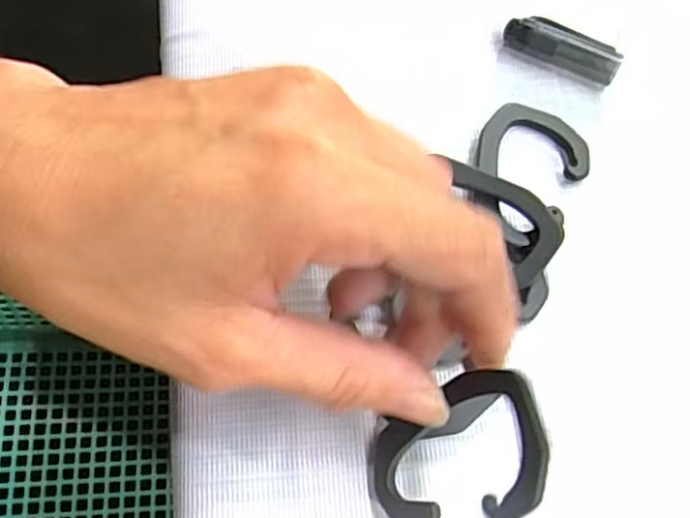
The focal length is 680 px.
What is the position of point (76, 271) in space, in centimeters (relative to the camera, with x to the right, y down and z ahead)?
(-5.1, 0.2, 12.7)

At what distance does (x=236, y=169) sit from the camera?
0.402ft

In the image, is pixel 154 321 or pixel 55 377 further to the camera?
pixel 55 377

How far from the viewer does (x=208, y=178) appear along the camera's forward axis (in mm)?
122

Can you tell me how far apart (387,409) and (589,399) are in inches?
3.94

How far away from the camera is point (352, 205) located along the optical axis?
0.407ft

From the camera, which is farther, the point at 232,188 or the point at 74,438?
the point at 74,438

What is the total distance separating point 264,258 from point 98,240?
0.031 metres

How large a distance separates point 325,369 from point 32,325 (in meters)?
0.265

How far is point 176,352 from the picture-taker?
5.41 inches

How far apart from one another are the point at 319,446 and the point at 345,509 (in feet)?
0.059

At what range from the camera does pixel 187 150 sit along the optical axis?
124 mm

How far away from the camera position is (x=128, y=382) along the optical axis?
362 mm

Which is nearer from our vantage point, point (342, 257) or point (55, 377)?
point (342, 257)

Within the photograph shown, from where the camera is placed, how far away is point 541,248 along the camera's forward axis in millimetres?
202

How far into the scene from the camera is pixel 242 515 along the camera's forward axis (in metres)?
0.180

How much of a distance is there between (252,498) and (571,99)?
167mm

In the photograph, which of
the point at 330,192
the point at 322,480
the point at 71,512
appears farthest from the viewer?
the point at 71,512

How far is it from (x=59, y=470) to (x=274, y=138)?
0.286 metres

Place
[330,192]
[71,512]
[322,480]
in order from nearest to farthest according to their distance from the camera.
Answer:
1. [330,192]
2. [322,480]
3. [71,512]

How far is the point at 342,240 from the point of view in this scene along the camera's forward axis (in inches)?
5.00

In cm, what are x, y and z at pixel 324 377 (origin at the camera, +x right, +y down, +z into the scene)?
(-0.4, 2.6, 14.8)

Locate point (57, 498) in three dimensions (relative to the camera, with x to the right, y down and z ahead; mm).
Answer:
(-144, 120, 338)
